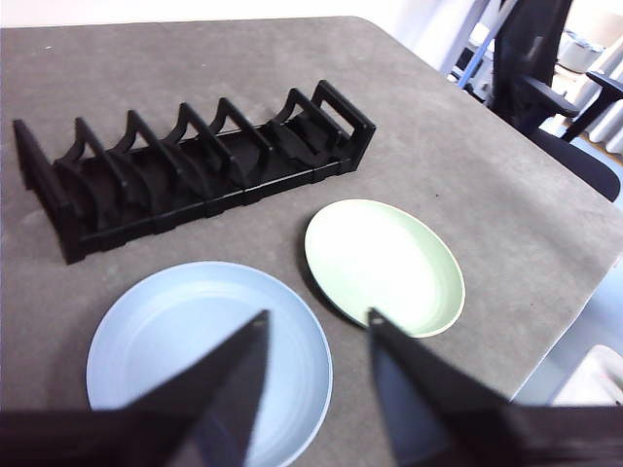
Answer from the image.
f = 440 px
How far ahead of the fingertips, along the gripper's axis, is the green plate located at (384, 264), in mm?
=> Around 390 mm.
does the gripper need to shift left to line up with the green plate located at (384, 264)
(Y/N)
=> N.
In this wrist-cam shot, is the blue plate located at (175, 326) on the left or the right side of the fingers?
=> Left.
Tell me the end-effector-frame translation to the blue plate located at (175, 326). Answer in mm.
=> Left by 130 mm; down by 148 mm; forward by 241 mm.
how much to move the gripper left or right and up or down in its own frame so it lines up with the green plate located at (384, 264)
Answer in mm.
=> Right by 80 mm; down by 153 mm.
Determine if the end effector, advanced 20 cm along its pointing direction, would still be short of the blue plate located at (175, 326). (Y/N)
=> Y.
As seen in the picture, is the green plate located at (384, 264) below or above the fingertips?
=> Above.
